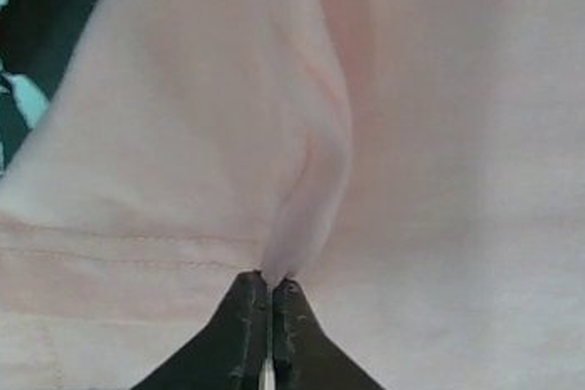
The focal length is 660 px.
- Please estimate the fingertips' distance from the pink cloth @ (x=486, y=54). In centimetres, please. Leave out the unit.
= 6.9
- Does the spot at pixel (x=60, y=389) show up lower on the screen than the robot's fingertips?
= yes
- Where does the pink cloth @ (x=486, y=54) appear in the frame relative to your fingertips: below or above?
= above
